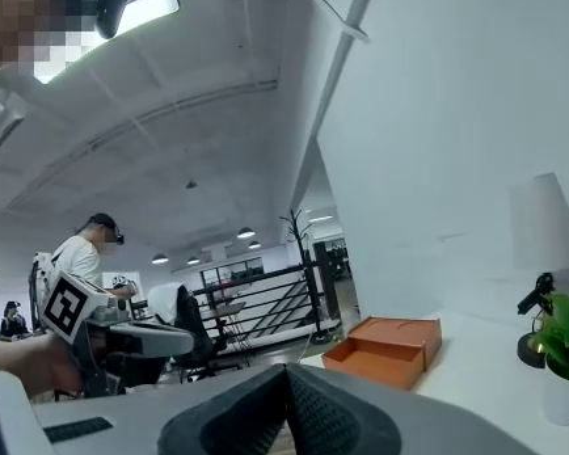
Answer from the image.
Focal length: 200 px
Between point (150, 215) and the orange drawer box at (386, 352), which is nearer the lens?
orange drawer box at (386, 352)
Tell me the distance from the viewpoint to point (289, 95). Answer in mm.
2124
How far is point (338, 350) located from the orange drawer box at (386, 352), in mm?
139
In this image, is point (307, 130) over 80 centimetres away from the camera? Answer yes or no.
Yes
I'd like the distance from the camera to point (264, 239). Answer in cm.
515.0
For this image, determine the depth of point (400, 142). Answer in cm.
77.7
